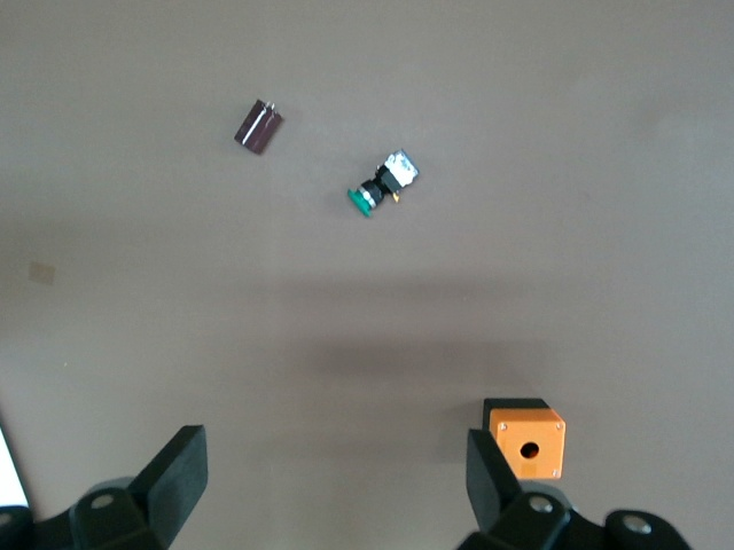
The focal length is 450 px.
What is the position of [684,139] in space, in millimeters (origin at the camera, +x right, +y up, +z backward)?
(362, 159, -507)

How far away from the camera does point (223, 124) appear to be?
503 mm

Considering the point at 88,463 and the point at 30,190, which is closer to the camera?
the point at 30,190

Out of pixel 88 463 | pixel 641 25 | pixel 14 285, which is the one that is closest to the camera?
pixel 641 25

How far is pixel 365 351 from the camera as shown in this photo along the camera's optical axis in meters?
0.55

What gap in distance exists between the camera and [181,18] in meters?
0.48

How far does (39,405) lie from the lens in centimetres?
55.9

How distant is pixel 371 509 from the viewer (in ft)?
1.91

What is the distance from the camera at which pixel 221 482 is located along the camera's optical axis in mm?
577

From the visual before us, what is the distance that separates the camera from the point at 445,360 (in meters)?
0.55

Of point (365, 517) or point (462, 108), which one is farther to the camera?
point (365, 517)

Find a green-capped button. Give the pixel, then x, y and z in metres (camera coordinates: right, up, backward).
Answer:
(382,183), at (0.014, 0.103, -0.494)

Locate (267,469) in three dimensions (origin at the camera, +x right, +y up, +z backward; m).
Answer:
(-0.133, -0.250, -0.574)

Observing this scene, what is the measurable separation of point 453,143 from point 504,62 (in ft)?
0.34

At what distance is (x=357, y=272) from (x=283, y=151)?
16.3 cm

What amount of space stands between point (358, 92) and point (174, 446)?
450 mm

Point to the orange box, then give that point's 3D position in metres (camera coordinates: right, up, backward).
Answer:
[526,438], at (0.178, -0.184, -0.502)

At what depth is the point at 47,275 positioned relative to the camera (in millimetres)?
532

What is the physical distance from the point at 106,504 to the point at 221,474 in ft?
1.74
